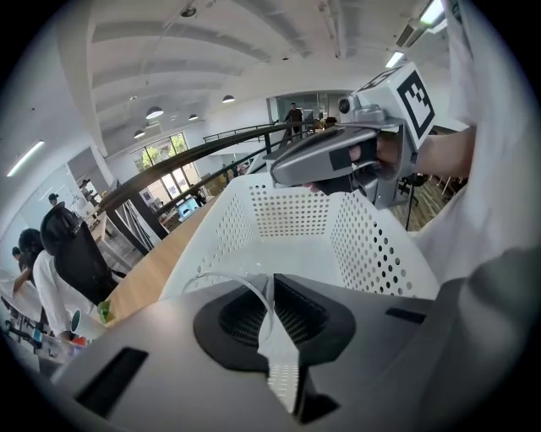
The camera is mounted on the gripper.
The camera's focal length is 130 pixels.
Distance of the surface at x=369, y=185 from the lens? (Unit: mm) 125
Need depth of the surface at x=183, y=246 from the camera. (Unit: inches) 16.7
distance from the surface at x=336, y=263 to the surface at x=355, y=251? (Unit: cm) 9.5
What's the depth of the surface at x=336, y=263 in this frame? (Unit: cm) 29.3
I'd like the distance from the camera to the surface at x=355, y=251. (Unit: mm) 217
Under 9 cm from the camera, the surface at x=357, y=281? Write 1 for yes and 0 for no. 0
